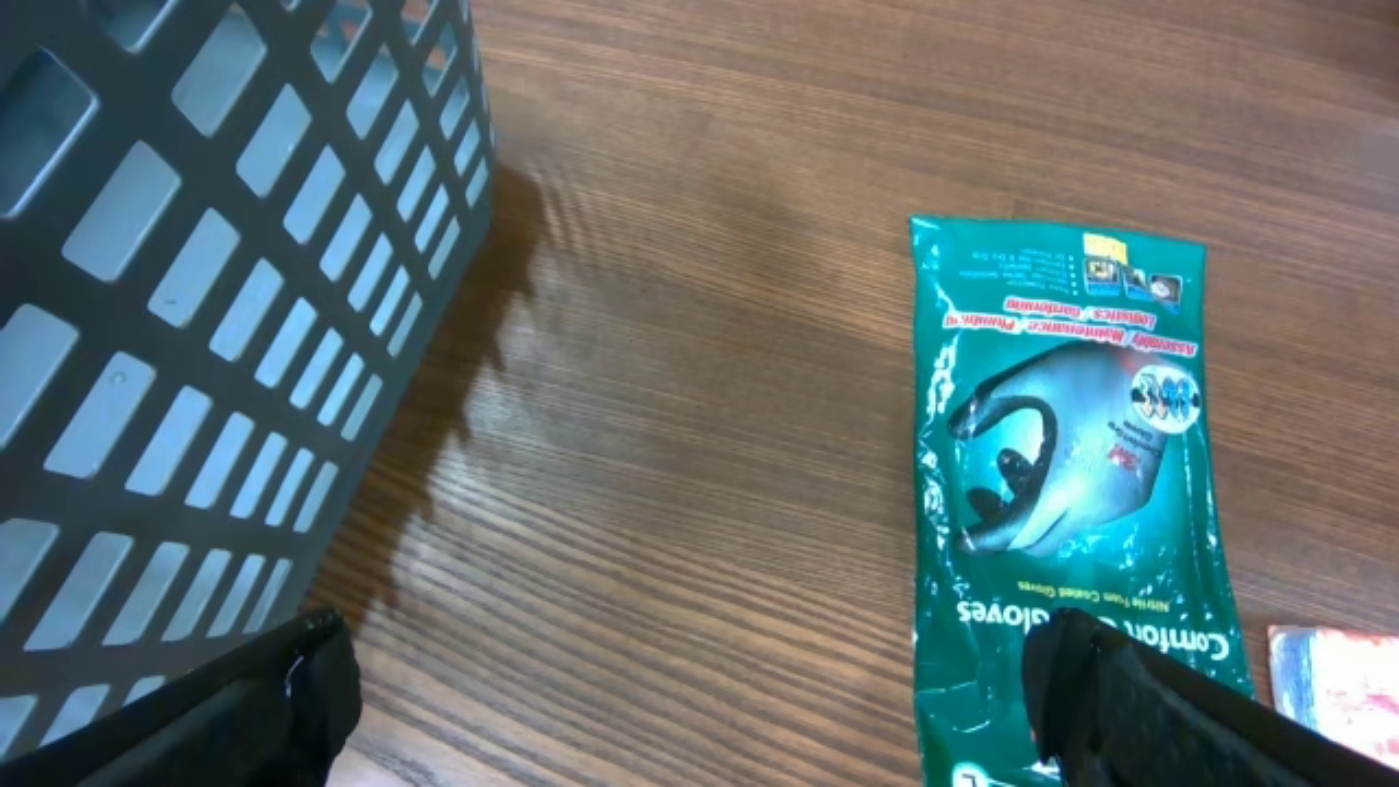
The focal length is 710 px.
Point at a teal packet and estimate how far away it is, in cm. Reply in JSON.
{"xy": [1065, 477], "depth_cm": 29.7}
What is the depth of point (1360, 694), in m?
0.264
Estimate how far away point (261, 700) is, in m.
0.076
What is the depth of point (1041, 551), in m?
0.288
